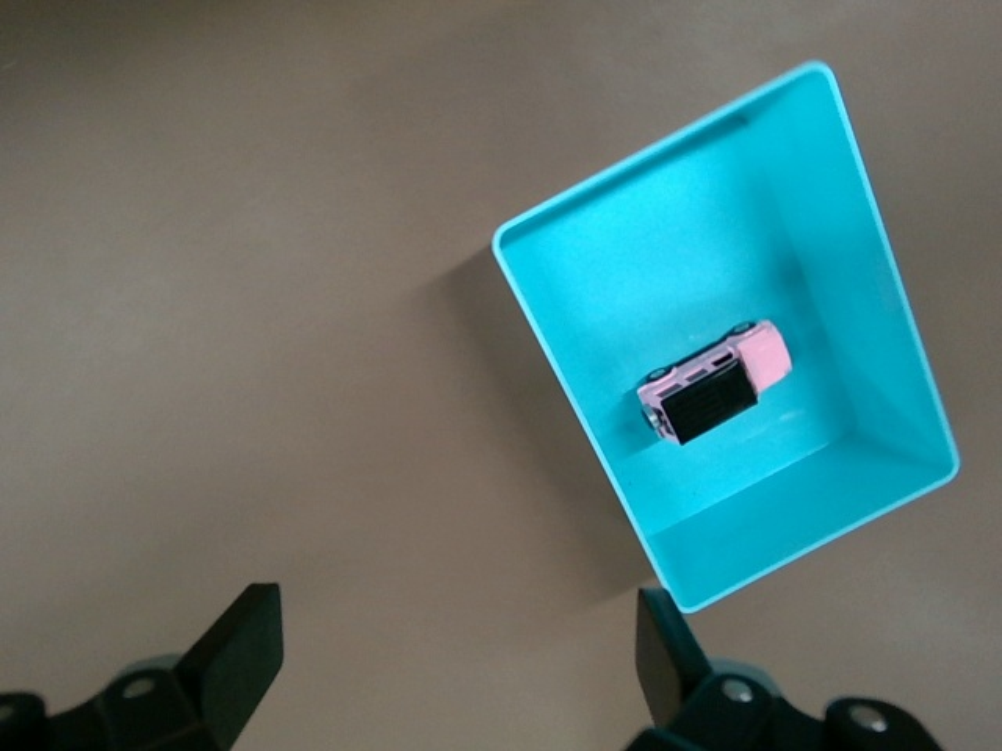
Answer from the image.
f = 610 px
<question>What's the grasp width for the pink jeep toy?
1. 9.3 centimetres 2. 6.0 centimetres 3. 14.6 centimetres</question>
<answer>2. 6.0 centimetres</answer>
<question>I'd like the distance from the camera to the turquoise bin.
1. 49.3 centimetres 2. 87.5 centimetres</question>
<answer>1. 49.3 centimetres</answer>
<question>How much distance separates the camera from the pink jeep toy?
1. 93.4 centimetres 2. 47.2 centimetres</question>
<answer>2. 47.2 centimetres</answer>
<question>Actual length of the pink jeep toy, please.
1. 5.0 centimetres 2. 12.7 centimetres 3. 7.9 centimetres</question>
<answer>2. 12.7 centimetres</answer>
